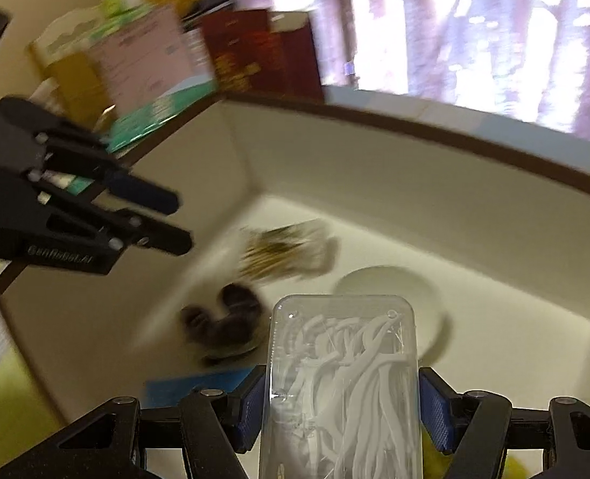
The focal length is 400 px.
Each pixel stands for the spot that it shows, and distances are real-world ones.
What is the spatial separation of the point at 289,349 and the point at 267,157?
0.811 feet

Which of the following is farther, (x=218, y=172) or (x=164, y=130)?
(x=218, y=172)

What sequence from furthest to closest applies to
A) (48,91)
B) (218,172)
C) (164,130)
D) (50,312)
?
(48,91)
(218,172)
(164,130)
(50,312)

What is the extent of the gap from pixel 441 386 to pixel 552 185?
15.1cm

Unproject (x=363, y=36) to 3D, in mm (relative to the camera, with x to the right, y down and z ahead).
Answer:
(218, -724, 1278)

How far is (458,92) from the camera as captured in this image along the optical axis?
4.214ft

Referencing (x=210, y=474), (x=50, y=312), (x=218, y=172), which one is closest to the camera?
(x=210, y=474)

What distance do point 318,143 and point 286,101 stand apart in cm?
4.1

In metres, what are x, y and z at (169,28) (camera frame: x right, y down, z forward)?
(-0.446, -0.726, 1.200)

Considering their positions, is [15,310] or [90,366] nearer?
[15,310]

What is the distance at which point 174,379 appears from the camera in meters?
0.266

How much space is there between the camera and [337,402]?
4.33 inches

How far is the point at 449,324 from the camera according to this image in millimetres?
255

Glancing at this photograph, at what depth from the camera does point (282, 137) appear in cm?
31.6

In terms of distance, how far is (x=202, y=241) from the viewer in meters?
0.364

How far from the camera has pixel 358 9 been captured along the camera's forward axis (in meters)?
1.210

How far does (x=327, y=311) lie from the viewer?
134 mm

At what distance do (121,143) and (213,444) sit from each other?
49.8cm

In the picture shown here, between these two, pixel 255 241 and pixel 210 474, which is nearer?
pixel 210 474

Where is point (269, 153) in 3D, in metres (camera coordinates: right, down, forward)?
(-0.023, -0.074, 0.343)

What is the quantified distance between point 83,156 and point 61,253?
0.083 m

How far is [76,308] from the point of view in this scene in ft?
0.912

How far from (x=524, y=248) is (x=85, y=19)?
5.321 feet
